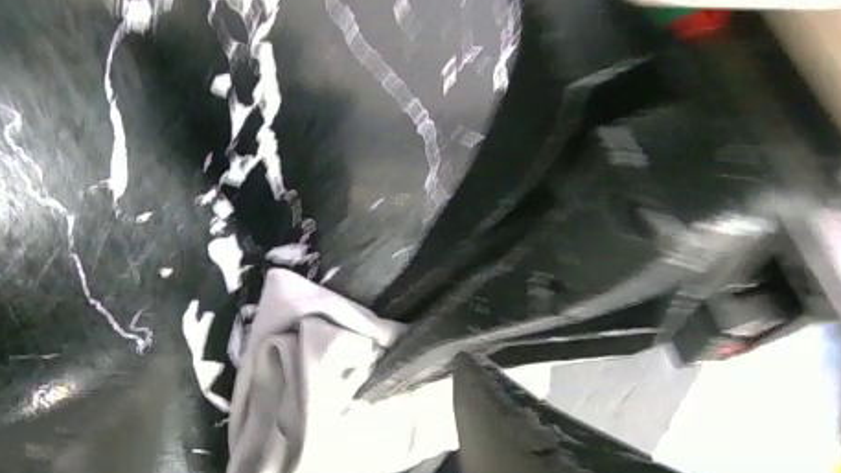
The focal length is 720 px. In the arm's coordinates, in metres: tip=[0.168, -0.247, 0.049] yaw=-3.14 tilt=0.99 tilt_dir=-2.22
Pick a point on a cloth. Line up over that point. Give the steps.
Cloth: at (308, 444)
Spot straight below the gripper: (207, 333)
Offset right in the picture ≈ 0.013 m
Offset up in the picture ≈ -0.025 m
Picture right, in the arm's axes = (cos(yaw), sin(yaw)) = (cos(-3.14), sin(-3.14)) = (-1.000, -0.002)
Picture up, in the arm's axes = (-sin(yaw), cos(yaw)) = (0.002, -1.000)
Move = offset right · picture right + offset up · picture up = 0.013 · (-1.000, -0.002) + (-0.025) · (0.002, -1.000) = (-0.013, 0.025) m
New position = tip + move = (0.168, -0.247) + (-0.013, 0.025) = (0.155, -0.222) m
Length of the move = √((-0.013)² + 0.025²) = 0.028 m
Lined up to begin with (within 0.02 m)? 0.028 ≥ 0.02, so no
